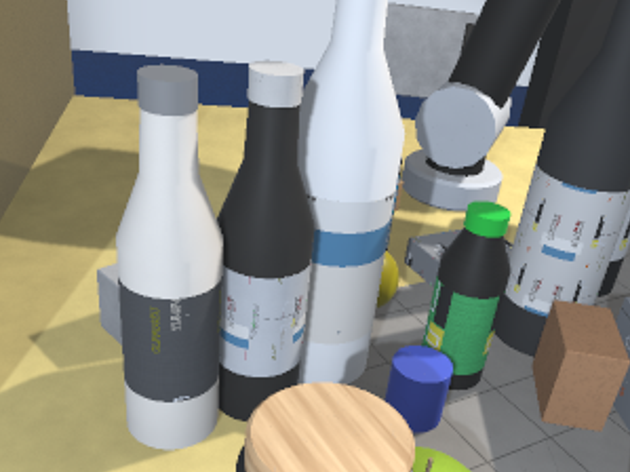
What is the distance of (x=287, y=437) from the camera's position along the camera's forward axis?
0.263 meters

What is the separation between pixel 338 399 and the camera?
28.5 cm

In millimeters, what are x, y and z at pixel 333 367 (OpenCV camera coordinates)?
(14, 97, 514)

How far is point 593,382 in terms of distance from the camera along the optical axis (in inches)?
19.20

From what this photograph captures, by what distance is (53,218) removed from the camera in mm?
718

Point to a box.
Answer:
(578,365)

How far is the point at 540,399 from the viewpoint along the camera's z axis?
1.719ft

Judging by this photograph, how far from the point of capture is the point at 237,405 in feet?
1.564

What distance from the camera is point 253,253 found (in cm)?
42.2

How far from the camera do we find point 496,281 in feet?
1.615
